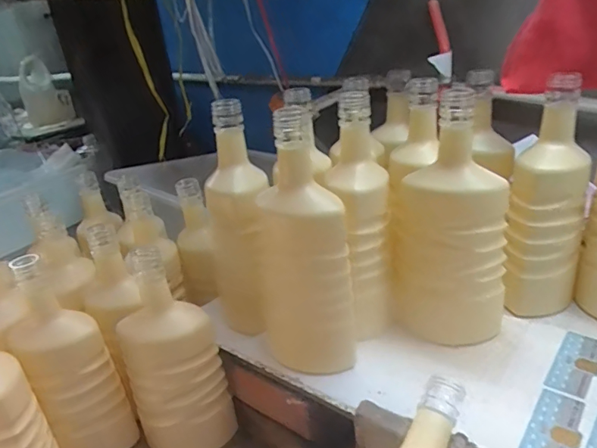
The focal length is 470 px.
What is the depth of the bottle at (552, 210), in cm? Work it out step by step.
Edges: (564, 73), (532, 317)
Actual span ≈ 26.3 cm
Apparent span = √((564 − 532)² + (317 − 73)²) = 246 px
Distance = focal length × actual span / apparent span = 470 × 26.3 / 246 = 50.2 cm
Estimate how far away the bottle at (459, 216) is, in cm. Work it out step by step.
Edges: (458, 85), (446, 344)
Actual span ≈ 26.2 cm
Apparent span = √((458 − 446)² + (344 − 85)²) = 259 px
Distance = focal length × actual span / apparent span = 470 × 26.2 / 259 = 47.5 cm
